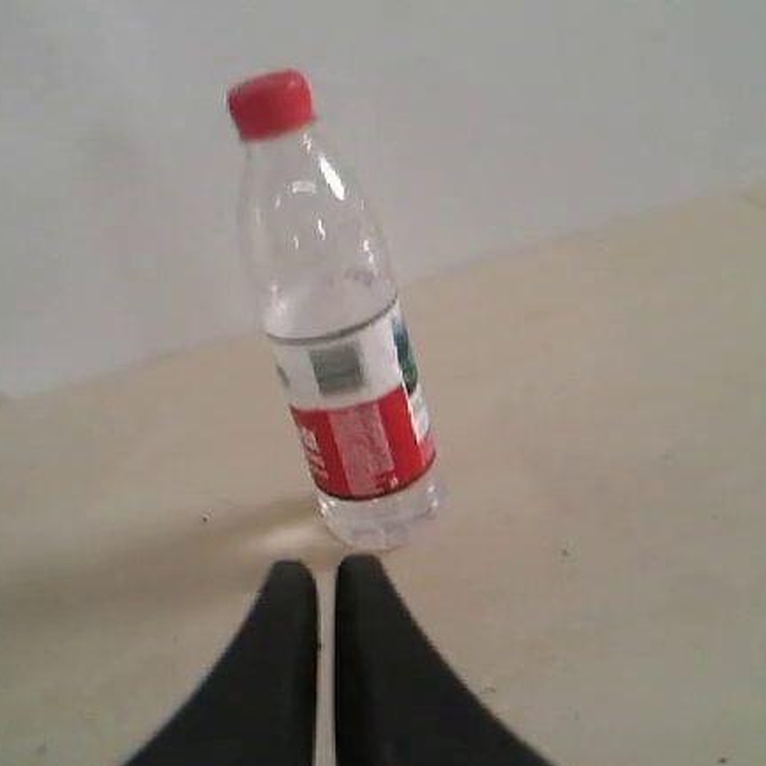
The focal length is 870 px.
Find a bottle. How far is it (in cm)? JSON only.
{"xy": [313, 246], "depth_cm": 35.6}
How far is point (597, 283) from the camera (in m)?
0.614
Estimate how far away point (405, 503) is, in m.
0.414
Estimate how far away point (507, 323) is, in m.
0.598
